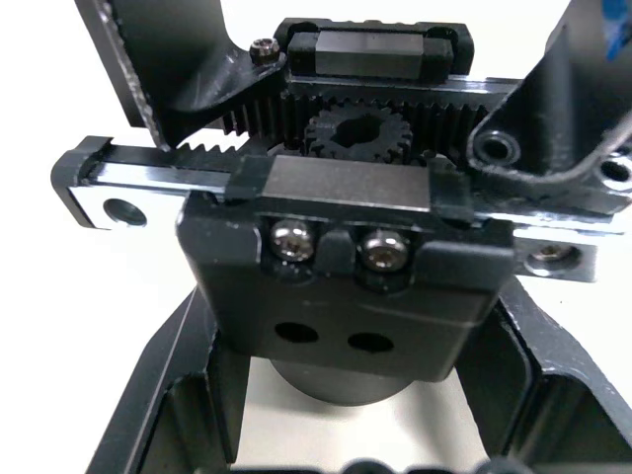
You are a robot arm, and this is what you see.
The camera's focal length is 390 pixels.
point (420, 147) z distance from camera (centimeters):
7.0
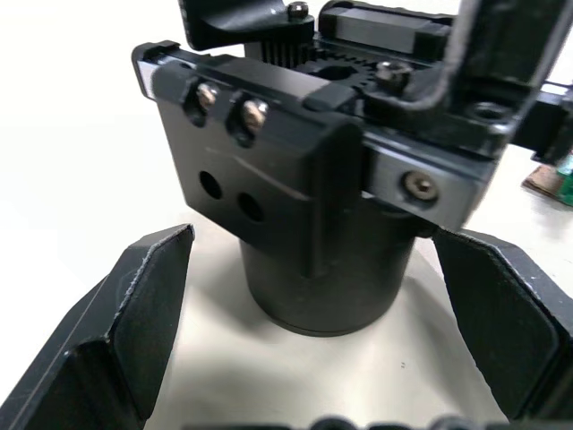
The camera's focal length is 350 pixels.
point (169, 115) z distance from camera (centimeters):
6.4
